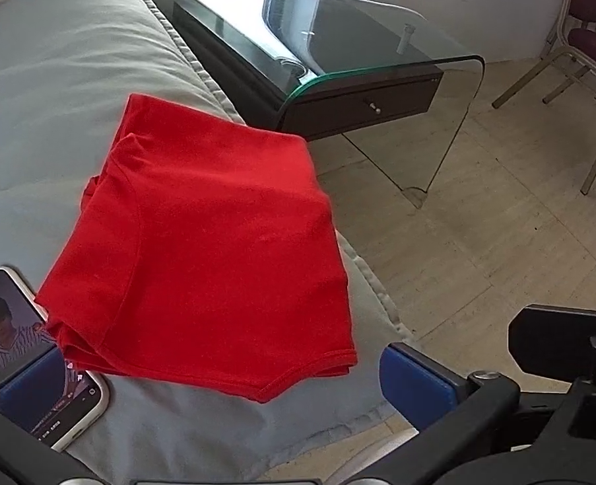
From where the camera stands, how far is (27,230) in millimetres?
376

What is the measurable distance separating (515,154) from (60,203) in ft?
4.37

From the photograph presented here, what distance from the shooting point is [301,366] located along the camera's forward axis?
0.31 metres

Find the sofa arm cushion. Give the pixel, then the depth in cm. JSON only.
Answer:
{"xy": [38, 75], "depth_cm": 46.6}

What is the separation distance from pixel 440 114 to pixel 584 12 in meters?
0.87

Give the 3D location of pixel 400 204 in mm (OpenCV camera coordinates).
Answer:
(233, -84, 1088)

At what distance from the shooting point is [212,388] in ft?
1.00

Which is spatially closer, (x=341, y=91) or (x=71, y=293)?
(x=71, y=293)

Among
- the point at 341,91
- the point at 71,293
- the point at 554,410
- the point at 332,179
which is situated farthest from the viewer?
the point at 332,179

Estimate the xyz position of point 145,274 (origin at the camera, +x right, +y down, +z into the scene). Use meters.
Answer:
(-0.102, 0.022, 0.318)

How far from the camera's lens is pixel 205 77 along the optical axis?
53.9 centimetres

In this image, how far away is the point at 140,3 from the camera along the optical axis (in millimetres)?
593

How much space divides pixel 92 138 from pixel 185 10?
1.422 feet

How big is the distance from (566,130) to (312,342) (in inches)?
66.84

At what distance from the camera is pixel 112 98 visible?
45.2 centimetres

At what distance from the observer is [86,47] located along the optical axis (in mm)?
493

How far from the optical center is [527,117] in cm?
156.7

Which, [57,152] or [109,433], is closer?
[109,433]
